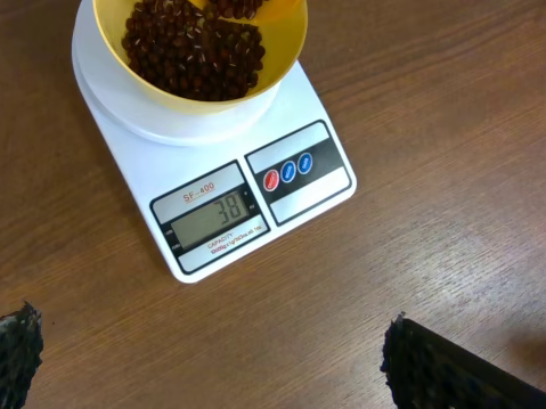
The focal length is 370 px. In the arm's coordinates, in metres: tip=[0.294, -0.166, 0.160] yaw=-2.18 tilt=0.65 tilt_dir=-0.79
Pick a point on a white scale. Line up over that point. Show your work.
White scale: at (235, 173)
Going straight down, the gripper lands at: (184, 294)
Error right in the image ~ 0.032 m
Error up in the image ~ 0.083 m
Image right, in the arm's axes = (cos(yaw), sin(yaw)) = (cos(-2.18), sin(-2.18)) = (-0.572, -0.820)
Image up, in the arm's axes = (-sin(yaw), cos(yaw)) = (0.820, -0.572)
Move = error right * image right + error up * image up = 0.032 * (-0.572, -0.820) + 0.083 * (0.820, -0.572) = (0.050, -0.074) m
Goal = tip + move = (0.294, -0.166) + (0.050, -0.074) = (0.344, -0.240) m
Distance to move = sqrt(0.050**2 + (-0.074)**2) = 0.089 m
Lined up already (within 0.02 m)? 0.089 >= 0.02, so no
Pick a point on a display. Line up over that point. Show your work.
Display: at (222, 213)
Going straight down, the gripper lands at: (184, 294)
Error right in the image ~ 0.024 m
Error up in the image ~ 0.056 m
Image right, in the arm's axes = (cos(yaw), sin(yaw)) = (cos(-2.18), sin(-2.18)) = (-0.572, -0.820)
Image up, in the arm's axes = (-sin(yaw), cos(yaw)) = (0.820, -0.572)
Move = error right * image right + error up * image up = 0.024 * (-0.572, -0.820) + 0.056 * (0.820, -0.572) = (0.032, -0.052) m
Goal = tip + move = (0.294, -0.166) + (0.032, -0.052) = (0.326, -0.218) m
Distance to move = sqrt(0.032**2 + (-0.052)**2) = 0.061 m
Lined up already (within 0.02 m)? 0.061 >= 0.02, so no
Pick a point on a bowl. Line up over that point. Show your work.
Bowl: at (283, 33)
Going straight down, the gripper lands at: (184, 294)
Error right in the image ~ 0.054 m
Error up in the image ~ 0.163 m
Image right, in the arm's axes = (cos(yaw), sin(yaw)) = (cos(-2.18), sin(-2.18)) = (-0.572, -0.820)
Image up, in the arm's axes = (-sin(yaw), cos(yaw)) = (0.820, -0.572)
Move = error right * image right + error up * image up = 0.054 * (-0.572, -0.820) + 0.163 * (0.820, -0.572) = (0.103, -0.138) m
Goal = tip + move = (0.294, -0.166) + (0.103, -0.138) = (0.397, -0.304) m
Distance to move = sqrt(0.103**2 + (-0.138)**2) = 0.172 m
Lined up already (within 0.02 m)? 0.172 >= 0.02, so no
